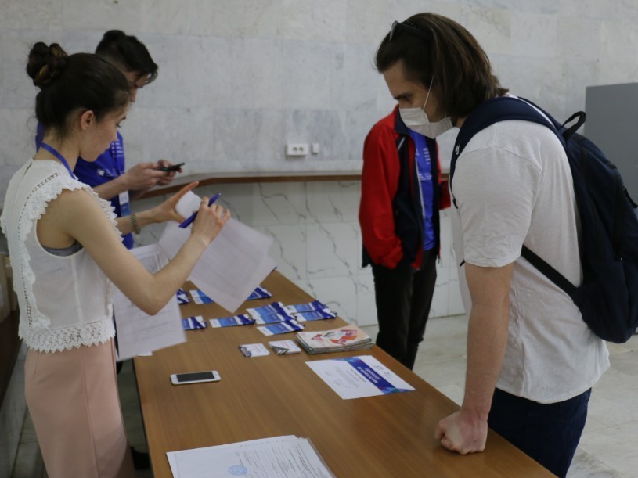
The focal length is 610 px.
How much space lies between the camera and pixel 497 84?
134 centimetres

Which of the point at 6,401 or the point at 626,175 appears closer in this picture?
the point at 6,401

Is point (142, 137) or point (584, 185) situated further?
point (142, 137)

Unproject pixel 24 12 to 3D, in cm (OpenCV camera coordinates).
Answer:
(-185, -142, 375)

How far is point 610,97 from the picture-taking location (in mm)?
4985

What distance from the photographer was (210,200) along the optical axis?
5.33ft

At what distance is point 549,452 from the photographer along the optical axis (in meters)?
1.38

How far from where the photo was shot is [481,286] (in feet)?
3.91

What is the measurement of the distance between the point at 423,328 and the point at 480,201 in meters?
2.24

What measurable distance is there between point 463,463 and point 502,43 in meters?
4.52

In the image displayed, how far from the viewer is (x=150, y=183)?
7.62 ft

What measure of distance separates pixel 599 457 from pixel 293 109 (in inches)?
117

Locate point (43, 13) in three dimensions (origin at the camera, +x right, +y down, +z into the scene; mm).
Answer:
(-1744, -1427, 3794)

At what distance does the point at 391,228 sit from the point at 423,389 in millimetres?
1404

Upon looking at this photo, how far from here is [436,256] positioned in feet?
10.5

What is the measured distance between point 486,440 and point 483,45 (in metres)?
4.23

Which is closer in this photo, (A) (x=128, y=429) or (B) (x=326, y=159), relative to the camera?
(A) (x=128, y=429)

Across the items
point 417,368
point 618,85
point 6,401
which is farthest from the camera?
point 618,85

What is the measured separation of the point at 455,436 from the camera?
1.33m

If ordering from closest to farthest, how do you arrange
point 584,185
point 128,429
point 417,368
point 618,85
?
point 584,185 → point 128,429 → point 417,368 → point 618,85

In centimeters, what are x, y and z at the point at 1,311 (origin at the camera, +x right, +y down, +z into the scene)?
(-157, 36, 298)

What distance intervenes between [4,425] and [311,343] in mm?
1505

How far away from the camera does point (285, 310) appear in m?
2.42
